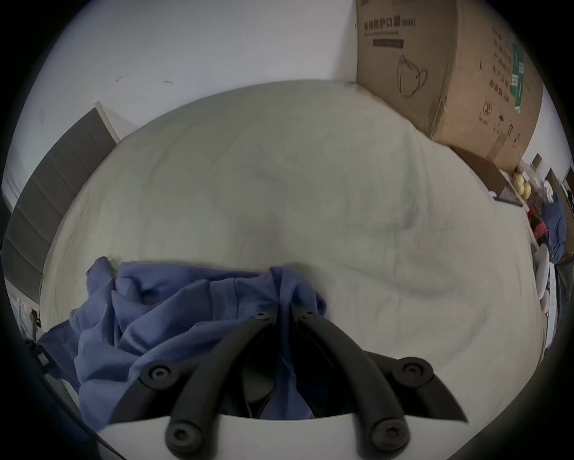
Prompt: I want the one farther from the camera, the point at <388, 195> or the point at <201, 316>.
Response: point at <388, 195>

Prompt: what depth is the point at <164, 213> at
(Unit: cm)
Response: 18.9

Prompt: What's the camera depth reading for the point at <172, 211> in cm?
Response: 19.0

Prompt: Distance of the point at <265, 123> from the lens in cm?
Response: 28.7

Prompt: the depth at the point at <233, 103> in cm?
Response: 41.5

